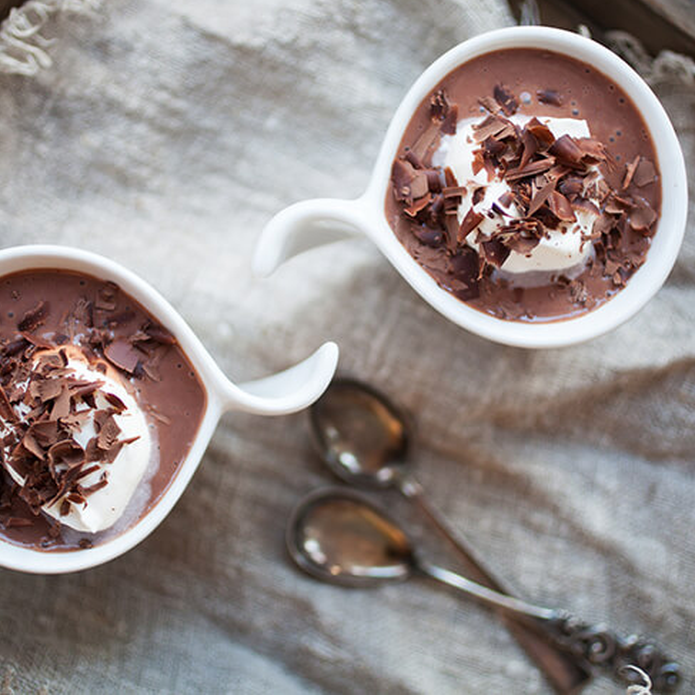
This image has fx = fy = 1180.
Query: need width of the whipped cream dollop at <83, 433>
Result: about 1.5 inches
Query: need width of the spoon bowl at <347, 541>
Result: about 1.1 inches
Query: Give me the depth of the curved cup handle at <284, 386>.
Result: about 13.5 inches
